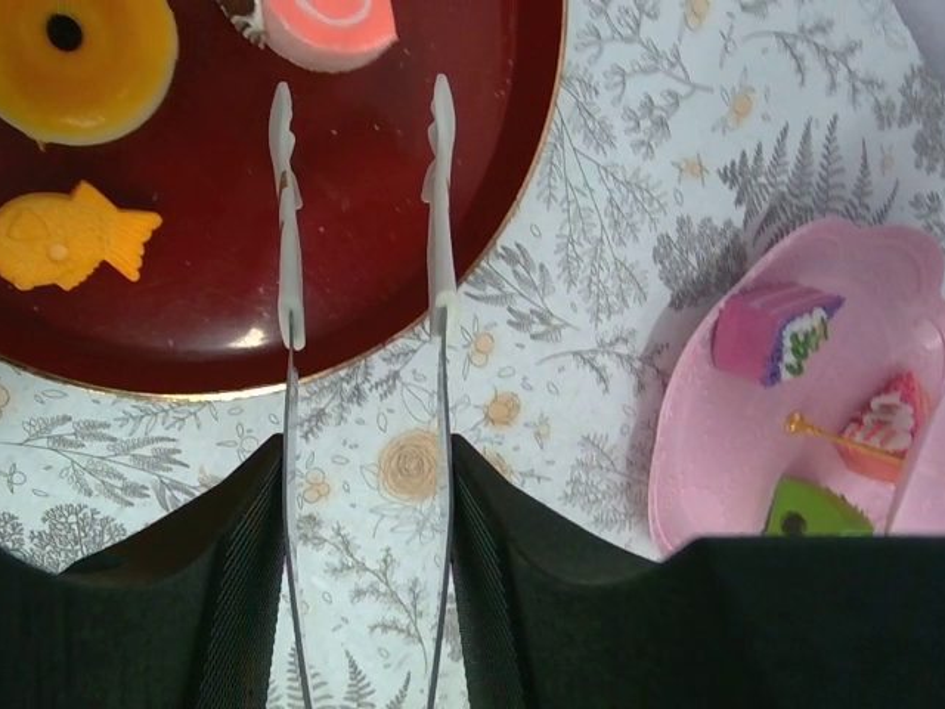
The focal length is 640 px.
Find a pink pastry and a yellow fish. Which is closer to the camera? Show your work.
Pink pastry: at (770, 336), depth ≈ 32.7 cm
Yellow fish: at (52, 232), depth ≈ 23.0 cm
Comparison: 23.0 < 32.7
Closer: yellow fish
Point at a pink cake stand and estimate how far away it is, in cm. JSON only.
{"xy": [727, 449], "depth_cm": 39.1}
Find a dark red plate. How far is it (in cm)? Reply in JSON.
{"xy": [170, 333], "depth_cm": 26.8}
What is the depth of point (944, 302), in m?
0.41
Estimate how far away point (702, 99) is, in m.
0.33
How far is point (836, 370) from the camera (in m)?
0.41
